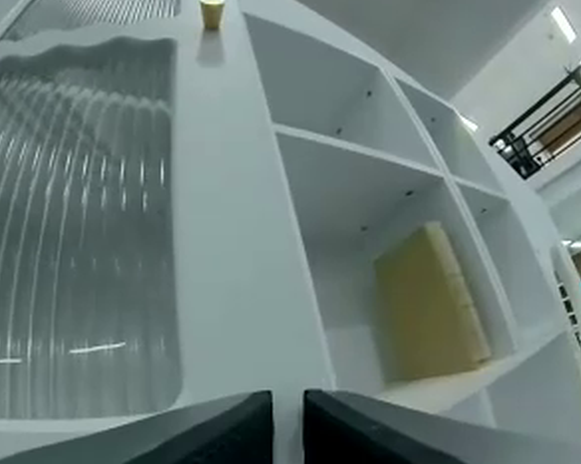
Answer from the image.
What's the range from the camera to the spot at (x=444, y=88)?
About 438.4 cm.
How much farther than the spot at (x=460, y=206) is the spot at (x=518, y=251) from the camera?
About 13.0 cm.
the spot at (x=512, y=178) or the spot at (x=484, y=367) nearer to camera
The spot at (x=484, y=367).
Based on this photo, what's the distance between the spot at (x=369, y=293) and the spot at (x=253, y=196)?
About 52.0 cm.
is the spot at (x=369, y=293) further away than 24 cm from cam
Yes.
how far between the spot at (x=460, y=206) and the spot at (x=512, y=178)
About 185.4 cm.
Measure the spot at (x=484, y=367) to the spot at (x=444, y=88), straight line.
About 527.8 cm.
